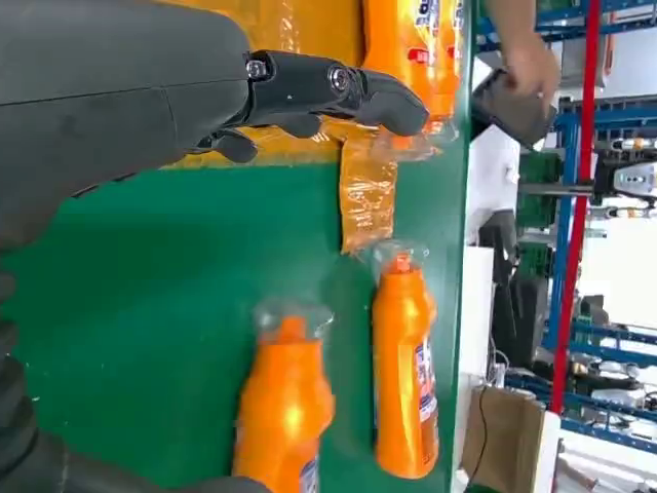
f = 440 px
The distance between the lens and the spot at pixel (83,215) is 0.233 metres.
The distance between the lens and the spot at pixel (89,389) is 0.244 metres.
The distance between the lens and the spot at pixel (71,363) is 0.233 metres.
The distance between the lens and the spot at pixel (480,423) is 1.039 metres.
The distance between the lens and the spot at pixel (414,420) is 0.534 metres.
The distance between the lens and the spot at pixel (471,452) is 1.039 metres.
